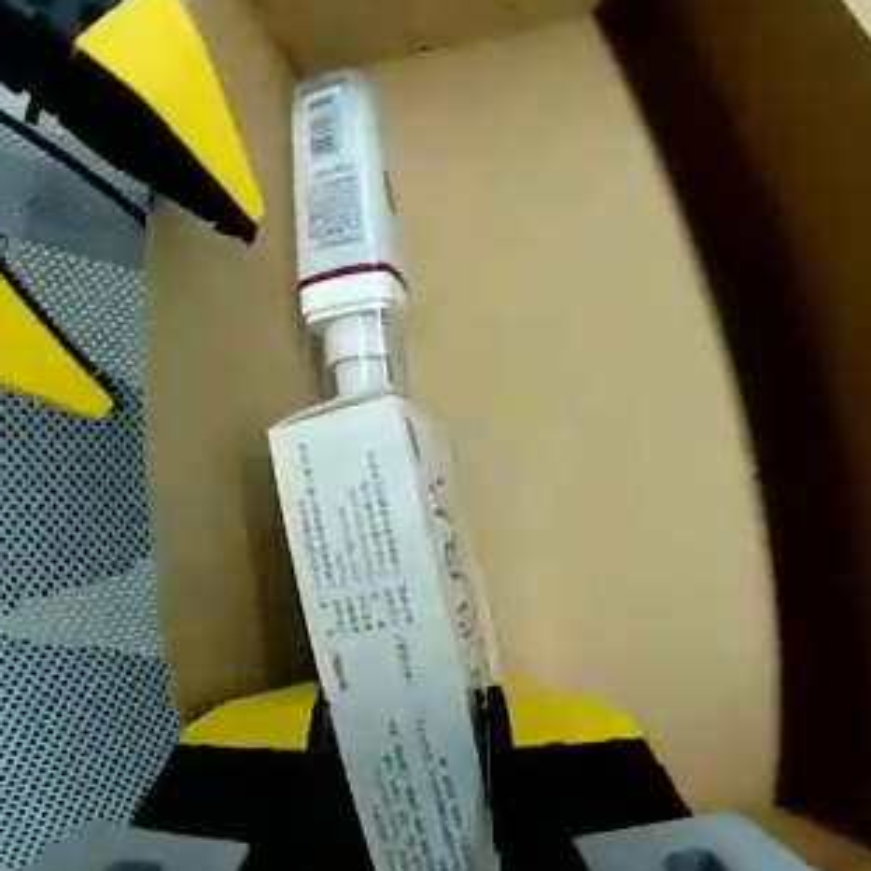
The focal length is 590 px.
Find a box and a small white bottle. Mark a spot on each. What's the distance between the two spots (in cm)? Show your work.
Box: pixel (785, 348), depth: about 14.3 cm
Small white bottle: pixel (351, 278), depth: about 15.6 cm
Difference across the image: about 12.5 cm
Depth difference = 15.6 - 14.3 = 1.3 cm
Distance = sqrt(difference across the image^2 + depth difference^2) = sqrt(12.5^2 + 1.3^2) = 12.6 cm
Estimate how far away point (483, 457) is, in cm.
16.8
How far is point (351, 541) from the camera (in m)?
0.110
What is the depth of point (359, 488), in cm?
11.2
